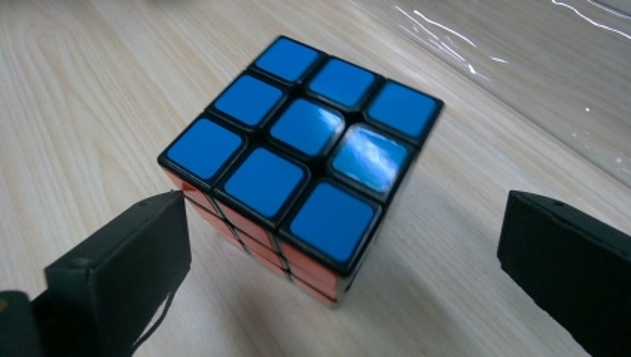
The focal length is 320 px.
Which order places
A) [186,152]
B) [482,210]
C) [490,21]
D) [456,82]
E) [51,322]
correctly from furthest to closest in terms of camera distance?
[490,21] > [456,82] > [482,210] > [186,152] > [51,322]

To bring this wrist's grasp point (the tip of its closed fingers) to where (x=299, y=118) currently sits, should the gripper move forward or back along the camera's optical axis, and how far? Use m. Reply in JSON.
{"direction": "back", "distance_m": 0.028}

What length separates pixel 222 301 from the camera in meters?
0.118

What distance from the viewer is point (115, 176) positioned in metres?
0.143

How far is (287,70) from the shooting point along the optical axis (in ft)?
0.301

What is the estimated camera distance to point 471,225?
130 mm

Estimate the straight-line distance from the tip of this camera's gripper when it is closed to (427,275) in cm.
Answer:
4.5

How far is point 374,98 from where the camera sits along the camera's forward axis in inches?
3.36

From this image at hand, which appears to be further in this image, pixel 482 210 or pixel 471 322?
pixel 482 210

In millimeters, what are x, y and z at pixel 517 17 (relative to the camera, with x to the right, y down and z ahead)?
(121, -97, 192)

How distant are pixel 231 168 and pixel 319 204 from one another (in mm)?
24

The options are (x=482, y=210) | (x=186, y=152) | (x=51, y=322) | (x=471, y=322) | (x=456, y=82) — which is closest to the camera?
(x=51, y=322)

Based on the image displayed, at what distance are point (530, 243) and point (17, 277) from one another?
0.173 m

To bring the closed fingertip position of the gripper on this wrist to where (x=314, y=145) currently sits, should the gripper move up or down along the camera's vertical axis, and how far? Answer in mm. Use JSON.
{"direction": "up", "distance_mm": 17}

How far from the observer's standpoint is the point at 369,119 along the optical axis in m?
0.083

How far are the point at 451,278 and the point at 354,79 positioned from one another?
8.2cm

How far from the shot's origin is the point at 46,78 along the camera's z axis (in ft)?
0.568

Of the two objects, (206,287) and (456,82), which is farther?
(456,82)

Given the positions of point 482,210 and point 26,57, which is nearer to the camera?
point 482,210

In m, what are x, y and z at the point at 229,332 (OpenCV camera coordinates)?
(-0.030, 0.054, 0.113)

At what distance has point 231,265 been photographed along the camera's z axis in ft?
0.407

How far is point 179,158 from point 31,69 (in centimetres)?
16.2

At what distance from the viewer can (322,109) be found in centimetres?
8.5

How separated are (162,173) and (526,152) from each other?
164mm

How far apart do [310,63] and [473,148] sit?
0.312 feet

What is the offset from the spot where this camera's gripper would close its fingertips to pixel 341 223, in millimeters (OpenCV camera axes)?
(-3, 2, -41)

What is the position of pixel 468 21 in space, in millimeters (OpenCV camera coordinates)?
(92, -94, 191)
